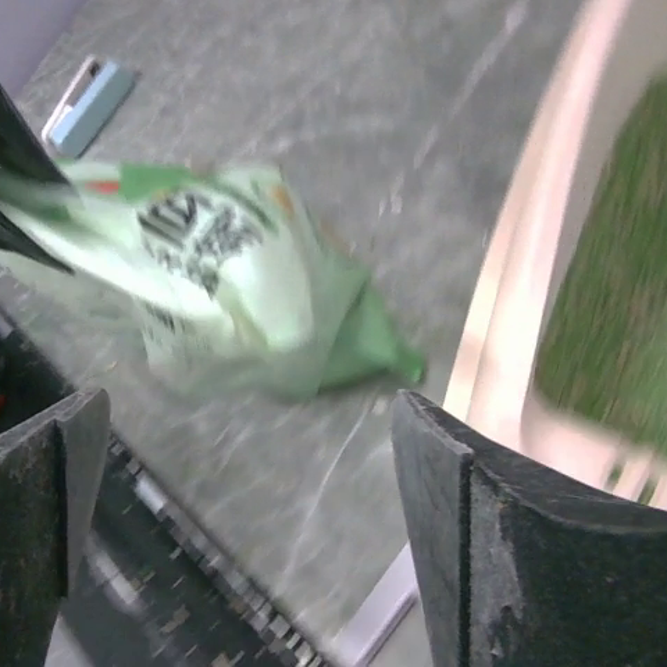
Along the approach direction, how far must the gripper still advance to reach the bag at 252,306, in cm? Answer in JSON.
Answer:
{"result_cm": 7.8}
